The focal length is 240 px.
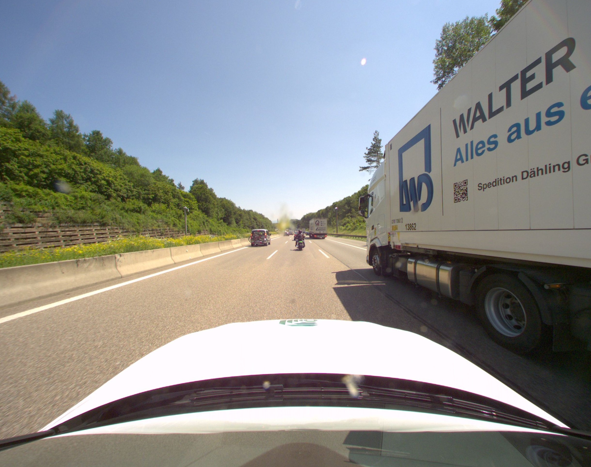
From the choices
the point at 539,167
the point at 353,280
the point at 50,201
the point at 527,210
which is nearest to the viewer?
the point at 539,167

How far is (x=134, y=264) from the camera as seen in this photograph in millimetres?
9080

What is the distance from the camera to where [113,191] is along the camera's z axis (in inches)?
1719

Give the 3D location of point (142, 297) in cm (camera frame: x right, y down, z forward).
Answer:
(-373, 152, 572)

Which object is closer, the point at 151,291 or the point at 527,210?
the point at 527,210

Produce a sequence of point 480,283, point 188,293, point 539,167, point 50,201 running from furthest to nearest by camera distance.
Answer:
1. point 50,201
2. point 188,293
3. point 480,283
4. point 539,167

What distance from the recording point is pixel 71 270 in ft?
21.5

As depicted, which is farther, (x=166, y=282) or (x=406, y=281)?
(x=166, y=282)

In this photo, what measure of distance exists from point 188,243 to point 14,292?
988 centimetres

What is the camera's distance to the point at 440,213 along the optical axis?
4.21m

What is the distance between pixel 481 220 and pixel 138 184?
63446 mm

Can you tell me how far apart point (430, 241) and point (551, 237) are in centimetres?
219

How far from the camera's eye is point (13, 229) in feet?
80.2

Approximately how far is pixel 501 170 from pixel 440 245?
5.47 feet

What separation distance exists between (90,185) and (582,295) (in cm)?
5348

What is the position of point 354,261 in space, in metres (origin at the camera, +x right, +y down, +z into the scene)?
(2.92, 1.37, 11.63)

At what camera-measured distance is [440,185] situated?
4177 mm

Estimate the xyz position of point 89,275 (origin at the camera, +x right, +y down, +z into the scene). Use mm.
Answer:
(-6201, 1251, 7076)

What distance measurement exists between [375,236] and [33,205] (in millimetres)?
38045

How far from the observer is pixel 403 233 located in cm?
577

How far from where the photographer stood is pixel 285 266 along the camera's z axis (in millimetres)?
10317

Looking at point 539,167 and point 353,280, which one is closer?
point 539,167

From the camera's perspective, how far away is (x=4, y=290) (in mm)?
5044
